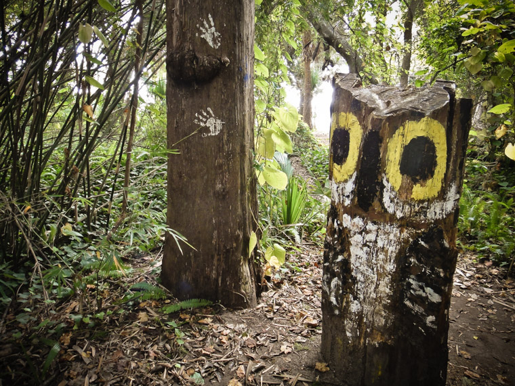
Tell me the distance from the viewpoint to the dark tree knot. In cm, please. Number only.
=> 160
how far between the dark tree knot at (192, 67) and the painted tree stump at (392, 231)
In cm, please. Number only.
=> 110
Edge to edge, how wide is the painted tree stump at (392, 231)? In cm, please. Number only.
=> 45
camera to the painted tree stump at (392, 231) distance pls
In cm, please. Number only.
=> 126
